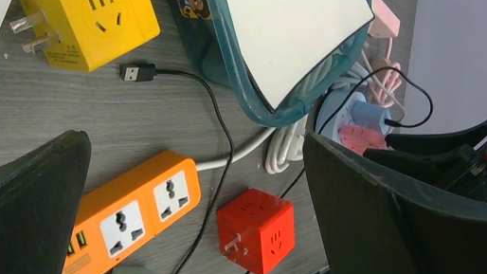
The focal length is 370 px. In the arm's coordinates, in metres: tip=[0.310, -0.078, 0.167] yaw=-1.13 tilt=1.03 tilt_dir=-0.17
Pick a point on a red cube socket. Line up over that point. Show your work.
Red cube socket: pixel (256, 224)
Going straight down, the gripper lands at: (43, 102)
Gap right in the image ≈ 0.184 m
Gap up in the image ≈ -0.133 m
Image right, in the arm's axes = (cos(yaw), sin(yaw)) = (cos(-1.13), sin(-1.13)) = (0.427, -0.904)
Image up, in the arm's axes = (-sin(yaw), cos(yaw)) = (0.904, 0.427)
Move = gap right × image right + gap up × image up = 0.184 × (0.427, -0.904) + (-0.133) × (0.904, 0.427) = (-0.042, -0.223) m
Target = tip + move = (0.310, -0.078) + (-0.042, -0.223) = (0.268, -0.301) m
Length of the move = √((-0.042)² + (-0.223)²) = 0.227 m
Lined up before moving (within 0.02 m)? 0.227 ≥ 0.02, so no
